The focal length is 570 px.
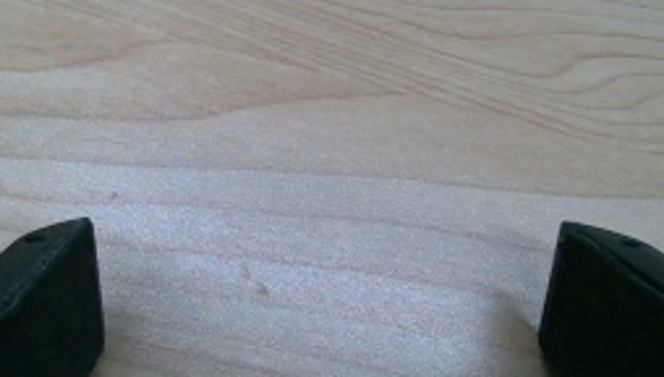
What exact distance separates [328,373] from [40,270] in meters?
0.051

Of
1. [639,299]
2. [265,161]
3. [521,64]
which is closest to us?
[639,299]

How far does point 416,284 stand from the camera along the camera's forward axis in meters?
0.107

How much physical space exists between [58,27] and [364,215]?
0.087 meters

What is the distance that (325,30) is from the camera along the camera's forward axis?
5.51 inches

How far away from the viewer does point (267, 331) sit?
0.099 metres

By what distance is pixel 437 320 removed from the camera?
0.338 ft

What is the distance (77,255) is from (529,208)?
0.086m

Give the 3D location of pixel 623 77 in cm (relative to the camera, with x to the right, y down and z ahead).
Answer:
(6.6, -2.5, 13.9)

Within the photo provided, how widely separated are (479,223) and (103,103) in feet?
0.274

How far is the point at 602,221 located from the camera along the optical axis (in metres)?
0.118

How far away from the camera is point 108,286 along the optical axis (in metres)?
0.101

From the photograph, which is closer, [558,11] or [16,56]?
[16,56]

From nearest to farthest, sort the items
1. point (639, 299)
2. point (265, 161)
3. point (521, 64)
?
point (639, 299), point (265, 161), point (521, 64)

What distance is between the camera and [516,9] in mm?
149

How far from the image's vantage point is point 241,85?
12.9cm

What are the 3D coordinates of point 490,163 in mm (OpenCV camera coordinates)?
(33, -5, 123)

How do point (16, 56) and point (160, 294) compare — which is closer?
point (160, 294)

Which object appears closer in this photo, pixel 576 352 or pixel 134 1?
pixel 576 352

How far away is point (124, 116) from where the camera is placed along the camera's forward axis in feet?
0.397

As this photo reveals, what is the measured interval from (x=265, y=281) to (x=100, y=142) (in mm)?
47

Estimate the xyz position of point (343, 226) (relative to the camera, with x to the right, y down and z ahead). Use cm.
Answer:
(0.2, 0.8, 11.2)

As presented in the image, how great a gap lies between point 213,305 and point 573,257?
5.9 cm
